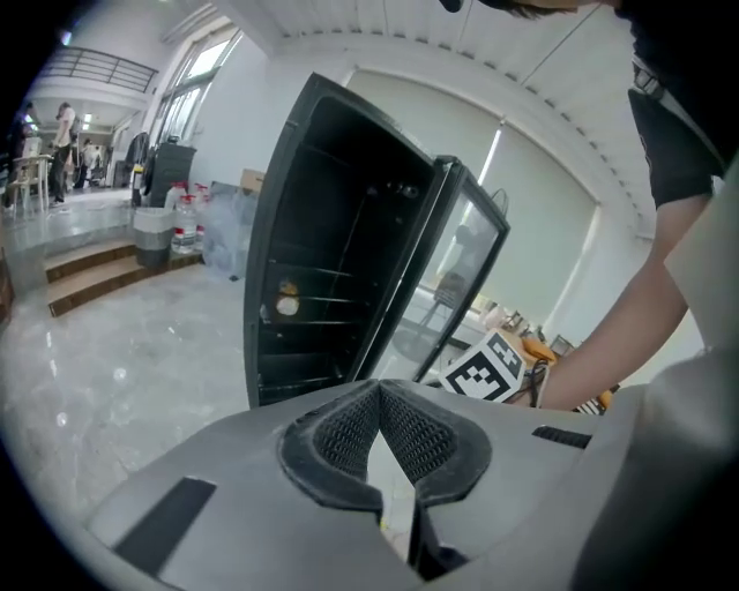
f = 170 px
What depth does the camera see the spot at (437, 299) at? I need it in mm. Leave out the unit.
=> 608
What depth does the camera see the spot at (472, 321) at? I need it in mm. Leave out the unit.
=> 1745
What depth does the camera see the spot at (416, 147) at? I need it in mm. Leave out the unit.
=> 324
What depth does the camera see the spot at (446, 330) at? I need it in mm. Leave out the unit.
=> 723
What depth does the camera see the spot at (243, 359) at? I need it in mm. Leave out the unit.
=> 771
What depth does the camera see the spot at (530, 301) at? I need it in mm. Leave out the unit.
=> 1773
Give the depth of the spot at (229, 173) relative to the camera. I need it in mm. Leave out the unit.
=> 1470
